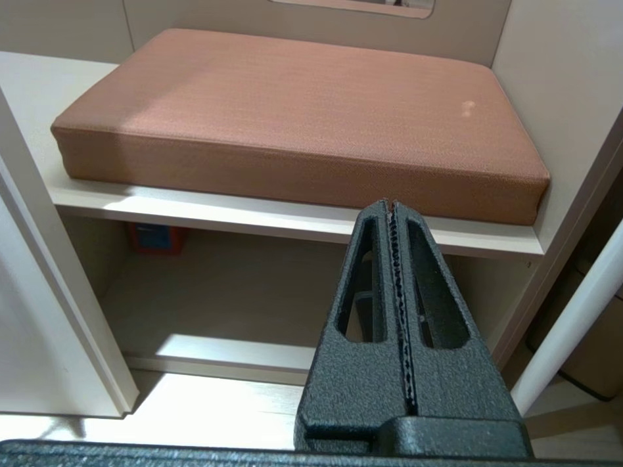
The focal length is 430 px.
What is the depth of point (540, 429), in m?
0.834
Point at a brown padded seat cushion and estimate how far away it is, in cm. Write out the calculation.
Location: (230, 113)
Endpoints: (78, 98), (533, 145)
Size in the image = √((533 − 78)² + (145 − 98)²) = 457 px
Physical size ≈ 66.1 cm
Distance from the camera = focal length × physical size / size in the image = 430 × 66.1 / 457 = 62.2 cm
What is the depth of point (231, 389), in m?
0.833
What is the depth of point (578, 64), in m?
0.537
